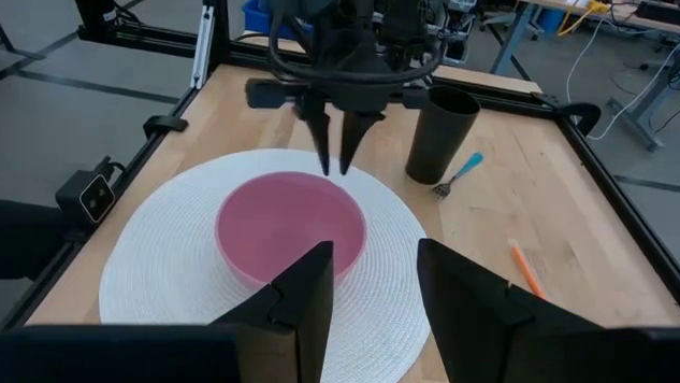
nearest to cam (pixel (554, 118)|pixel (425, 152)): pixel (425, 152)
nearest to cam (pixel (462, 204)|pixel (463, 303)): pixel (463, 303)
nearest to cam (pixel (0, 81)|pixel (309, 279)): pixel (309, 279)
